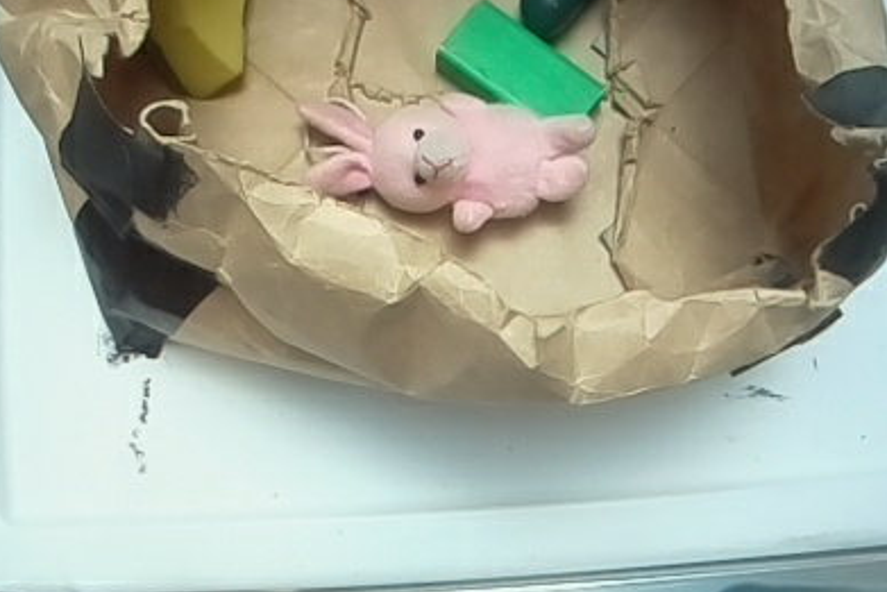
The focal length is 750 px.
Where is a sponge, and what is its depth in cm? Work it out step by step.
Location: (516, 57)
Edges: (454, 30), (576, 117)
Size in pixels = √((576 − 454)² + (117 − 30)²) = 150 px
Actual size ≈ 5.8 cm
Distance from the camera = focal length × actual size ÷ size in pixels = 750 × 5.8 ÷ 150 = 29.0 cm
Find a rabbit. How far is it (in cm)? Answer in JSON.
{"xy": [448, 153], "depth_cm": 26.4}
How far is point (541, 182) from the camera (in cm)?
27.4
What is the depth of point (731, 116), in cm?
27.8
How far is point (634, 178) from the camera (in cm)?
28.5
